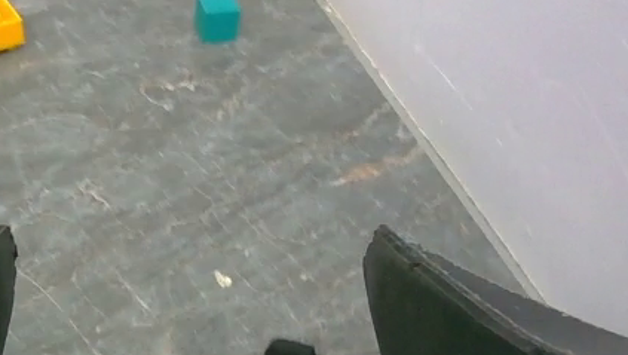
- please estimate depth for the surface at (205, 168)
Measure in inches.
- From where the picture was taken, the surface at (205, 168) is about 14.1 inches away.
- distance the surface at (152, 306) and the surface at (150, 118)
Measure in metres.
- distance from the surface at (152, 306) to the surface at (150, 118) is roughly 0.131 metres
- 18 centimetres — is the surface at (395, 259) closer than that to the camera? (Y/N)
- Y
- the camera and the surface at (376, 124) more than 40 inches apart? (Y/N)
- N
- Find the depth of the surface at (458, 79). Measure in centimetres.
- The surface at (458, 79) appears at a camera distance of 43.0 centimetres.
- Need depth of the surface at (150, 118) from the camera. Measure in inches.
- The depth of the surface at (150, 118) is 14.8 inches.
